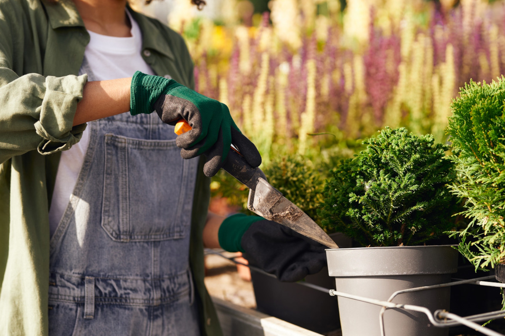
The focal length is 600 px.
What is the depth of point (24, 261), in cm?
89.7
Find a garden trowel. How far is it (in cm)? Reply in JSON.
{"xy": [267, 196], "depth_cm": 82.6}
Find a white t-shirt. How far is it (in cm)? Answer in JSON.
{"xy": [102, 69], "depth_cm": 101.1}
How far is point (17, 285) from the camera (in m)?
0.907
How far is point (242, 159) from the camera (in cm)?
84.6
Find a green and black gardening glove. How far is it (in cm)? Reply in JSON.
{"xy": [196, 115], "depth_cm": 79.1}
